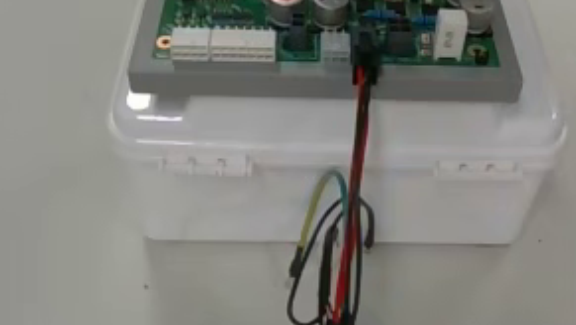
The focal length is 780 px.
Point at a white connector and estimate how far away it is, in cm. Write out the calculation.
Location: (222, 44)
Endpoints: (210, 45), (276, 45)
Size in pixels = 276 - 210 = 66 px
Actual size ≈ 3.2 cm
Depth = focal length · actual size / size in pixels = 780 · 3.2 / 66 = 37.8 cm
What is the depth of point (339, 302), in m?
0.352
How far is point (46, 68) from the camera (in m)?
0.569
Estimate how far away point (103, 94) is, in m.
0.554
